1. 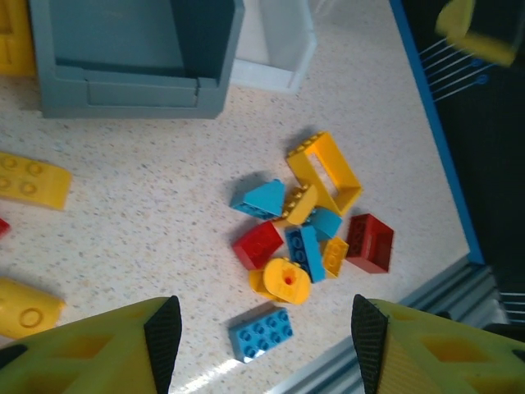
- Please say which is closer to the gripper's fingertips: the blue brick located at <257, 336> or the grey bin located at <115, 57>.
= blue brick
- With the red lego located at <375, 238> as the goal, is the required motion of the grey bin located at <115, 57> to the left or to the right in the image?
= right
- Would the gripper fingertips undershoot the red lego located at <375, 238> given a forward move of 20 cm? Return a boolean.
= True
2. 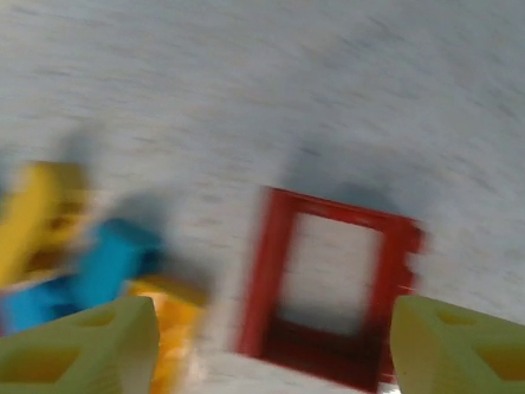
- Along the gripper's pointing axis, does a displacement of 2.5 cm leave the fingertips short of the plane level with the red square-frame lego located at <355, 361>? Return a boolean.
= True
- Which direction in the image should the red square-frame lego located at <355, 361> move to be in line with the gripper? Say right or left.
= left
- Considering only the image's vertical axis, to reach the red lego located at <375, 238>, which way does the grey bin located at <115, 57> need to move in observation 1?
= down
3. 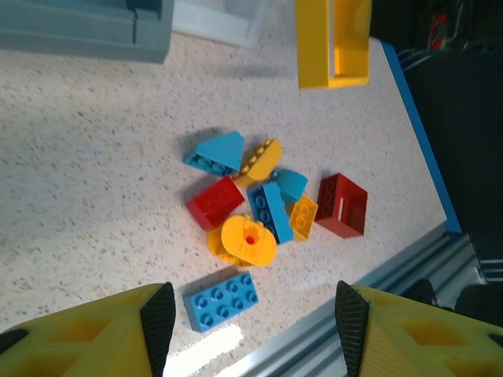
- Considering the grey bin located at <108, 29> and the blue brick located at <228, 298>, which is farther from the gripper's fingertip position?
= grey bin
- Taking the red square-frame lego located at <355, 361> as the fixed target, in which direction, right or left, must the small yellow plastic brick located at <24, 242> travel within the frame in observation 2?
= right
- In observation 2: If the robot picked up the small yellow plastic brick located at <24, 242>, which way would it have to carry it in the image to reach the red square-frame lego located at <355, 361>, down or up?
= down
